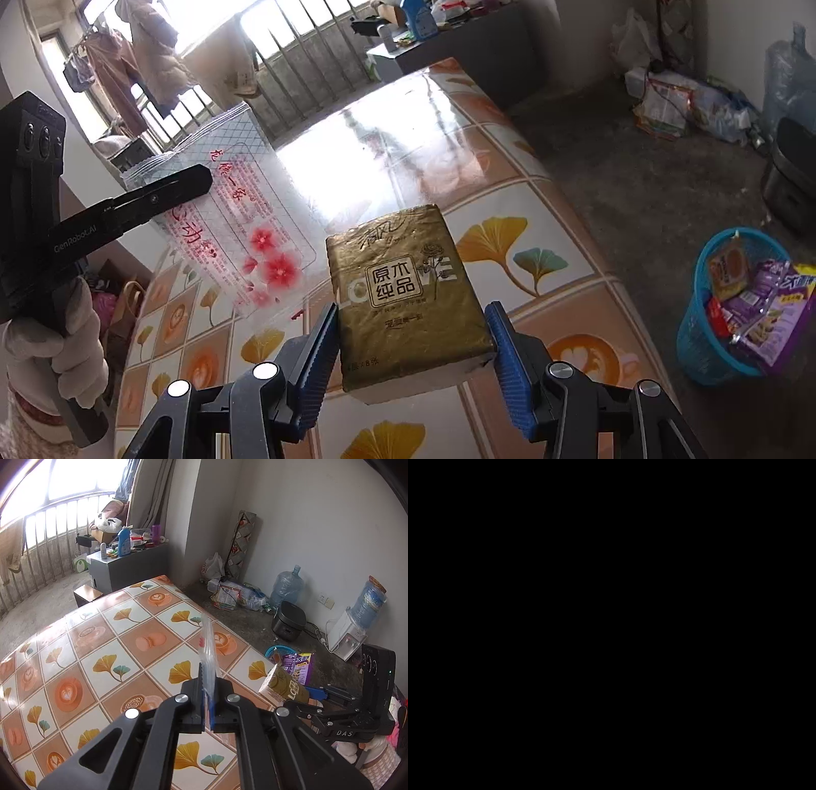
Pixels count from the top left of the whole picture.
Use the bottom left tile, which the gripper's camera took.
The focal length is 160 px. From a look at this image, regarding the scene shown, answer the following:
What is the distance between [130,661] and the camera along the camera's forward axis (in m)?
0.253

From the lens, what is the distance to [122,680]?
224 millimetres

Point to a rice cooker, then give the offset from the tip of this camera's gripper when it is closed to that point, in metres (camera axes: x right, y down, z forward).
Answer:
(288, 624), offset (0.594, -0.071, 0.867)

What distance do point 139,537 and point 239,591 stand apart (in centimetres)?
94.8

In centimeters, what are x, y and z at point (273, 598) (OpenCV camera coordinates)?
(63.3, -29.3, 131.0)

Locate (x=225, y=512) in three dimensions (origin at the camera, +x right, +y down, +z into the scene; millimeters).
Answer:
(208, -1155, 1205)

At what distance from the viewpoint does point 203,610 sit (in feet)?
1.289

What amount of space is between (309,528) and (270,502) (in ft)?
1.402

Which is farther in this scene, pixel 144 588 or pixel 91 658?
pixel 144 588

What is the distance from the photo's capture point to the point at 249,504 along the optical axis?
1.125m

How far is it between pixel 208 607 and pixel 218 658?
0.988 meters

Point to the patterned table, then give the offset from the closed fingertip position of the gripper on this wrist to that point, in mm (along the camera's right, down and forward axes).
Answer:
(107, 642), offset (-194, -9, 141)

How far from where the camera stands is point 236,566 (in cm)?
146.8

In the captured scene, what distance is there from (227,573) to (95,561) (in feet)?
4.031

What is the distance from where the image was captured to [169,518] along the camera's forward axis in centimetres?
107.6

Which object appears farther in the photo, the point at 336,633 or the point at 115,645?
the point at 336,633

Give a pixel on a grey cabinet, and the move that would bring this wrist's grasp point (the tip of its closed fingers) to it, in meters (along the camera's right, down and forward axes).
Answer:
(128, 566), offset (-0.495, -0.449, 0.743)

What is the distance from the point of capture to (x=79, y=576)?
1.394 m

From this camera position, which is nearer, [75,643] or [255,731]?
[255,731]

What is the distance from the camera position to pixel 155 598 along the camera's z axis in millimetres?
396

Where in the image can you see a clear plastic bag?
(208, 653)
